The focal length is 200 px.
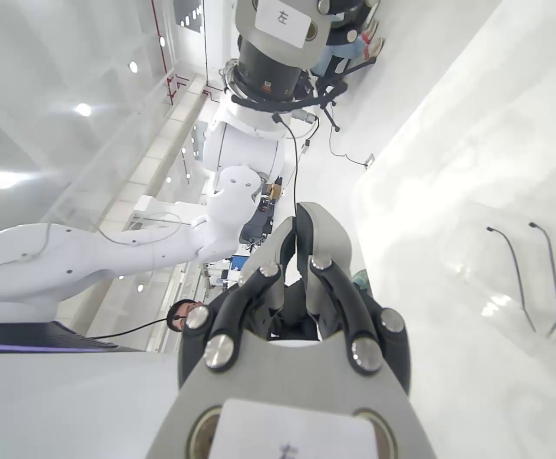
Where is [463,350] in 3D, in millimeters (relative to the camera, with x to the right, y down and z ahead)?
(183, 146, 210)

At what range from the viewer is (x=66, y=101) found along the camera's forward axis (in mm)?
2855

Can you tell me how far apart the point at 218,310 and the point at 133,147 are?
543.1cm

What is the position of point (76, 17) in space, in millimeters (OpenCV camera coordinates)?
(-3109, -2802, 2699)

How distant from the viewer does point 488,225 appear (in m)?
0.21

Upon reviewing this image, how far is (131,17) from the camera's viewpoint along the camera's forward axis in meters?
3.46

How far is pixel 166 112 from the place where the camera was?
4742mm

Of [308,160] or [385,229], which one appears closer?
[385,229]

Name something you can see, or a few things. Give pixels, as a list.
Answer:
- zip tie (295,191)

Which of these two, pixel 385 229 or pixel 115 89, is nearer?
pixel 385 229

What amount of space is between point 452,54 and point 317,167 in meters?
1.86

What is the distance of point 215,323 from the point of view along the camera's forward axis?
0.07 m

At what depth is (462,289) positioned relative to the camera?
22.0 centimetres

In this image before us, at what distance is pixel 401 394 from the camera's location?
0.05 m

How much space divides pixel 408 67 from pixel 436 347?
1.76m

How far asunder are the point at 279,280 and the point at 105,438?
1.044ft

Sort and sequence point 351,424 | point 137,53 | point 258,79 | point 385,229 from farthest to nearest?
1. point 137,53
2. point 385,229
3. point 258,79
4. point 351,424

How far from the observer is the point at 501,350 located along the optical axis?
181 mm
